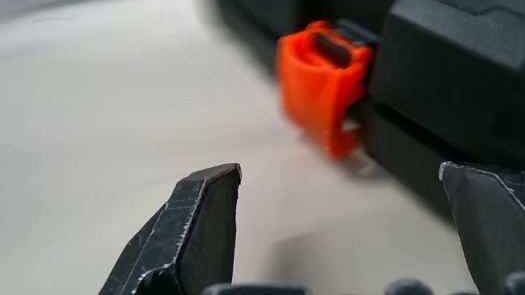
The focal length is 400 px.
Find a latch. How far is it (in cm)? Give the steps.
Location: (322, 84)
Edge pixels: (310, 138), (330, 23)
Apparent size = sqrt((330 - 310)^2 + (138 - 23)^2) = 117 px
Actual size ≈ 3.8 cm
Distance from the camera = focal length * actual size / apparent size = 400 * 3.8 / 117 = 13.0 cm
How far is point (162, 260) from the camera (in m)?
0.061
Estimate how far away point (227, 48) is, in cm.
19.2
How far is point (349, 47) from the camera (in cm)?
11.7
